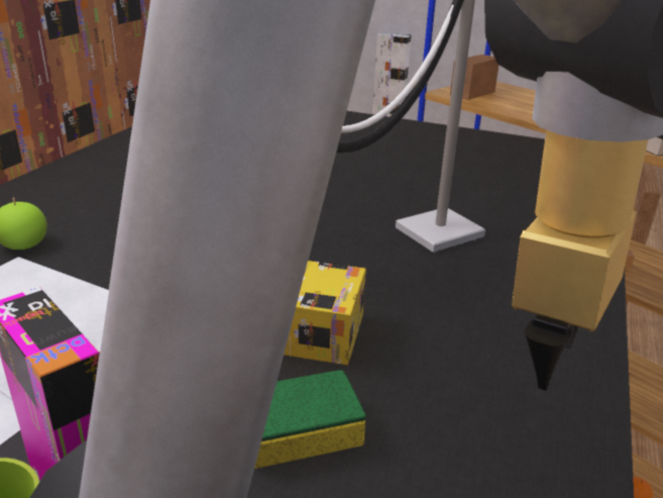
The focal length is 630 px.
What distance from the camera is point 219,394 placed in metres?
0.261

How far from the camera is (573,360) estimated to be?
0.690 metres

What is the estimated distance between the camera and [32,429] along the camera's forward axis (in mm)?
461

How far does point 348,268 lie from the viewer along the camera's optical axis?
0.721 metres

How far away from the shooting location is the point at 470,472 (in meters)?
0.549

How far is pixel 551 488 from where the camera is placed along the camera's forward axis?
0.536m

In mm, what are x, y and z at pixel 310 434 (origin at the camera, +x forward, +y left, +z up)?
(544, 18, -160)

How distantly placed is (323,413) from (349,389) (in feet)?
0.132

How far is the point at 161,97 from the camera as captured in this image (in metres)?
0.225

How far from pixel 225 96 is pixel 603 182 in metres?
0.273

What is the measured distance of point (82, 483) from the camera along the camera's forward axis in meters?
0.305

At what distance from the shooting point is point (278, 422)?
1.784 ft

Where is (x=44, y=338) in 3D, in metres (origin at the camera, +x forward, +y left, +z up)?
(0.415, 0.187, -0.059)

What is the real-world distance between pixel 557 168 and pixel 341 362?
34.2 cm

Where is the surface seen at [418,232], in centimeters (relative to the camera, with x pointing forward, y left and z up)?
(91.6, -12.6, 2.3)
